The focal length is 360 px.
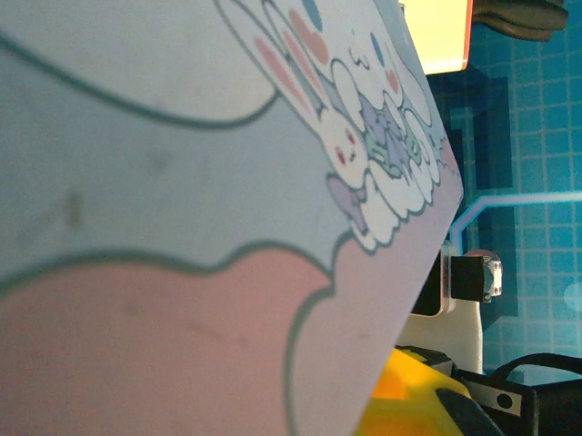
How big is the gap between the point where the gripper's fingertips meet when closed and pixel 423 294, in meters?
0.118

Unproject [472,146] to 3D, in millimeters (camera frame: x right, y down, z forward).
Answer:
(294, -115, 569)

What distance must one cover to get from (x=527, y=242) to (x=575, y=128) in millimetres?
184

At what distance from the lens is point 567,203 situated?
1.745 feet

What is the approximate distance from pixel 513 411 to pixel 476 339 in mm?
37

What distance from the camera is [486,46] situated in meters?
0.561

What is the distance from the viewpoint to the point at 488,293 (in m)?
0.180

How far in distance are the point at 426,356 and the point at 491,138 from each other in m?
0.520

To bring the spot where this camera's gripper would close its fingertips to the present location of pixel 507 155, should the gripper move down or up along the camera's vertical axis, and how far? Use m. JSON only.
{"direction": "up", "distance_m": 0.132}

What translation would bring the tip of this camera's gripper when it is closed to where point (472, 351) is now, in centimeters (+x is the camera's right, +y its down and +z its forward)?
(9.3, 3.6, 8.9)

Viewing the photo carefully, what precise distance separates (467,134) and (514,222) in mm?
158

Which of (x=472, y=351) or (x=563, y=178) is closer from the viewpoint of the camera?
(x=472, y=351)

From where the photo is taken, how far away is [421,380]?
0.065 m

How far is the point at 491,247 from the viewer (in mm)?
564

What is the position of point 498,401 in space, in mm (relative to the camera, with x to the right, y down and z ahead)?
(93, 83, 157)

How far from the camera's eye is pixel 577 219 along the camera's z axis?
1.733 ft

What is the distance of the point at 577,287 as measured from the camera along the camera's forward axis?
0.530m

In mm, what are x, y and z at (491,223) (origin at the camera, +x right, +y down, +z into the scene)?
(321, 10, 563)

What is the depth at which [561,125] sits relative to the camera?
53.2 cm

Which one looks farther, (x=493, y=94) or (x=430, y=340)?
(x=493, y=94)

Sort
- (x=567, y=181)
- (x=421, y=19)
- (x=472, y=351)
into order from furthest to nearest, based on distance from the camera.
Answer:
(x=567, y=181) → (x=421, y=19) → (x=472, y=351)

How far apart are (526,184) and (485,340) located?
257 millimetres

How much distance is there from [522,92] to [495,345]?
405 millimetres

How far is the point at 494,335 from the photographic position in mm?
566

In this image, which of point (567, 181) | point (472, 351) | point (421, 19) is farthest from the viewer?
point (567, 181)

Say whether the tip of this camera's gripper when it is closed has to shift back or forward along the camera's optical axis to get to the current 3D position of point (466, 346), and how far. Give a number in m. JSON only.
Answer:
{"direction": "forward", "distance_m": 0.091}

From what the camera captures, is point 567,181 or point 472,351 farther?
point 567,181
